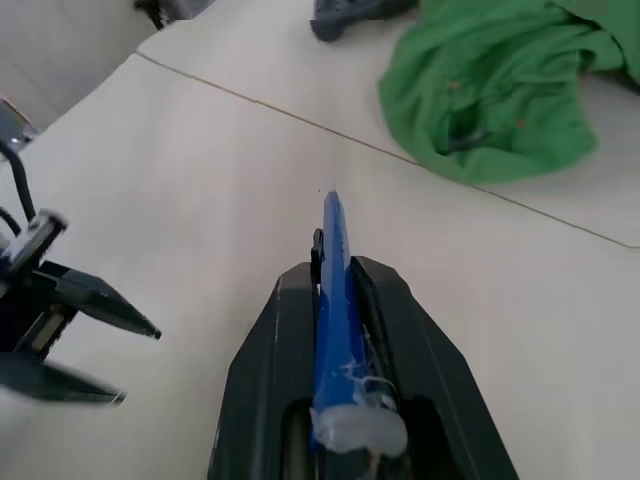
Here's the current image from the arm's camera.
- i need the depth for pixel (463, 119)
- 12.5 inches
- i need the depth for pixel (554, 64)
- 11.3 inches
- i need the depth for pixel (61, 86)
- 35.0 inches
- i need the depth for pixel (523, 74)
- 11.5 inches
